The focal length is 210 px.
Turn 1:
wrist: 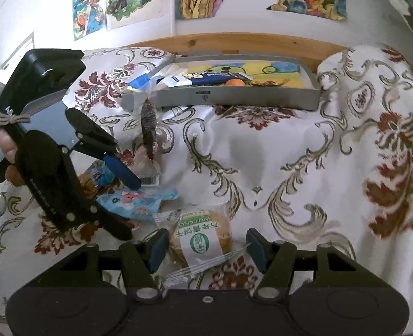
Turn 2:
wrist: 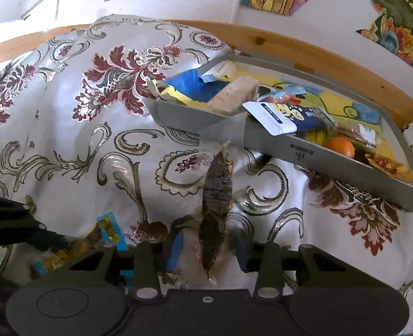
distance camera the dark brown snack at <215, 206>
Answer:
About 13.6 cm from the camera.
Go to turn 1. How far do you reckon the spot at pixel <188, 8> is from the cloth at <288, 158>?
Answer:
Looks like 58.7 cm.
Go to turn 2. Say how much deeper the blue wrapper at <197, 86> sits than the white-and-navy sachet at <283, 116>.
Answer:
The blue wrapper at <197, 86> is farther by 10.4 cm.
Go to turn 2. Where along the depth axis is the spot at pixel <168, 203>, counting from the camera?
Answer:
Roughly 15.6 cm from the viewpoint.
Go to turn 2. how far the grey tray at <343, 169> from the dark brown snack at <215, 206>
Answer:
It comes to 13.6 cm.
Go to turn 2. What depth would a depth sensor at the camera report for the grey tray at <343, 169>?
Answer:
Close to 17.1 cm.
